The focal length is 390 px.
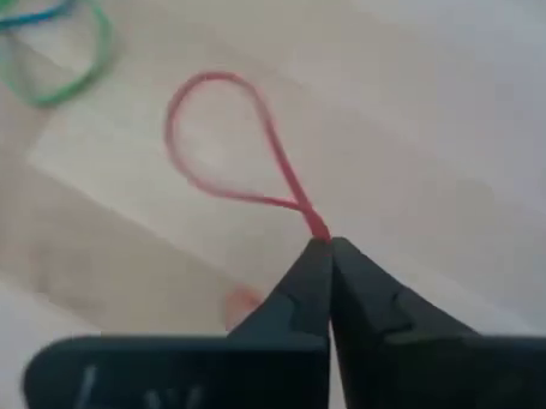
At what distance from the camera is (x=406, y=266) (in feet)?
0.580

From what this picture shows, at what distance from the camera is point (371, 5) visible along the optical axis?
0.619ft

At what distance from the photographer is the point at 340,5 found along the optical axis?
0.618 ft

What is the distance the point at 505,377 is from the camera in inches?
1.34

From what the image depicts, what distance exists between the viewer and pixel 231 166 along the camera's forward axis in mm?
179

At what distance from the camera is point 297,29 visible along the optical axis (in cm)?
18.6

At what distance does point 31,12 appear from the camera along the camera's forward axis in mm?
183

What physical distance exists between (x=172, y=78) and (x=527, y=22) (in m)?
0.179

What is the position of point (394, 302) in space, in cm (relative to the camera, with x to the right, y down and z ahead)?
(2.2, 1.8, 7.1)

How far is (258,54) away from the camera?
0.605 ft

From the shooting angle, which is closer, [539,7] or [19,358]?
[19,358]

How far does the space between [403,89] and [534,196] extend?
8.1 cm

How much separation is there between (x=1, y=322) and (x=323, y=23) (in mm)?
198

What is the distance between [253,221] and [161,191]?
0.144 ft

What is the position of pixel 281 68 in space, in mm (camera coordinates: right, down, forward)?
(4, -64, 184)
